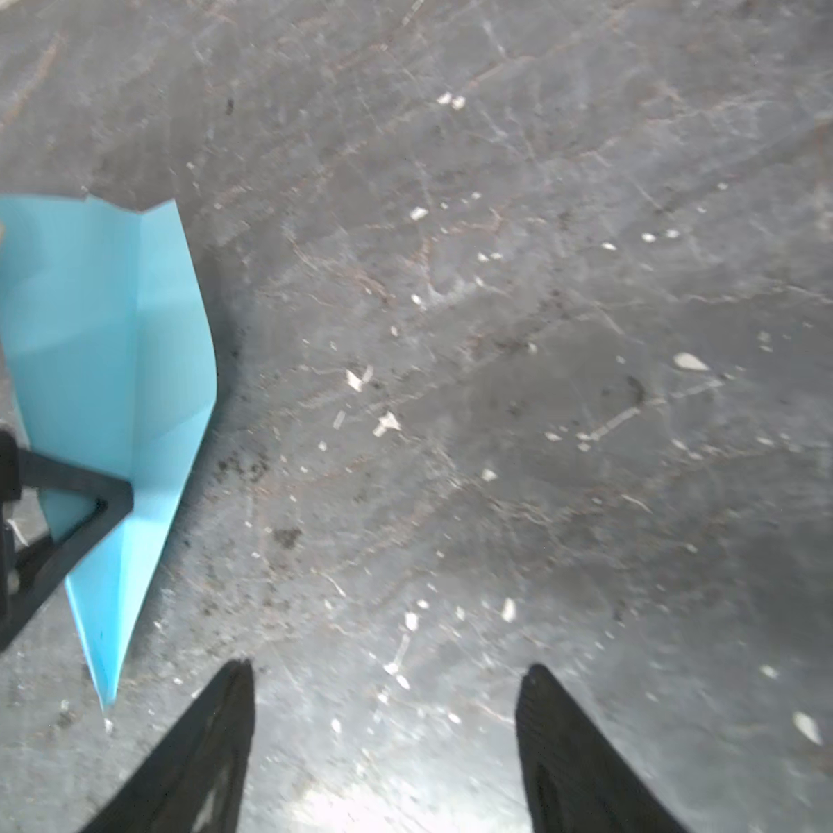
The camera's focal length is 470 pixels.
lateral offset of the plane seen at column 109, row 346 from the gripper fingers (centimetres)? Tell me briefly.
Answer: Should be 11.6 cm left.
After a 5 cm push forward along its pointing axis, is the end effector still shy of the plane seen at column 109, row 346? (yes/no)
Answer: yes
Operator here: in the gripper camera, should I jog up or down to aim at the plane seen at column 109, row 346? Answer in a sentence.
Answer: Camera frame says up.
